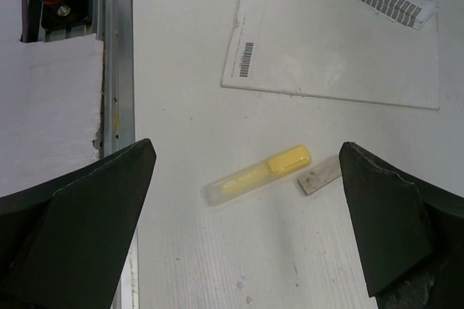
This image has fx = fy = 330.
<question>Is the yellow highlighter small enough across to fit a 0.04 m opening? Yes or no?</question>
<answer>yes</answer>
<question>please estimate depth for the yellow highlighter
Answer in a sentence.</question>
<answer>Seen from the camera, the yellow highlighter lies at a depth of 0.346 m.</answer>
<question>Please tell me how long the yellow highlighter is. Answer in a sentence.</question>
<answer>Physically, the yellow highlighter is about 0.122 m in length.</answer>
